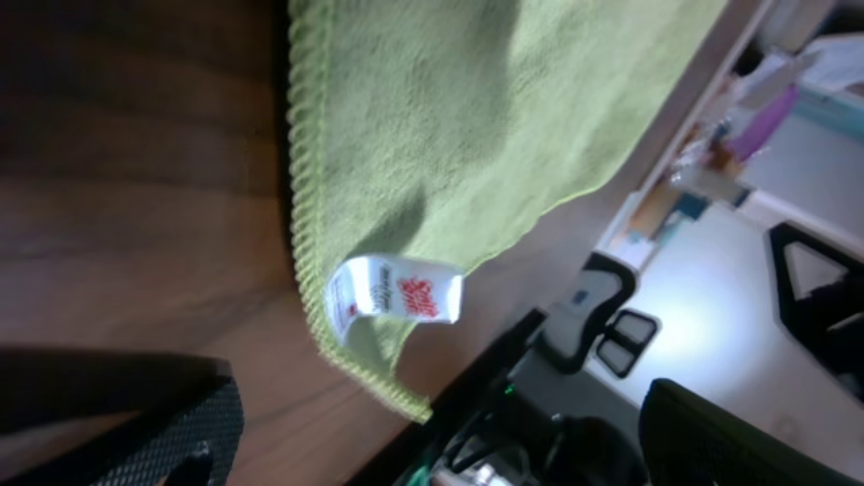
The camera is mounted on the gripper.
Lining up with the cloth seen at column 475, row 103 — what's the left/right and up/down move for the gripper? Roughly is fine.
=> Right by 1 centimeter / up by 5 centimeters
Range to the white tag? Roughly is fine.
=> About 11 centimeters
left or right of the jaws: the white tag
=> Left
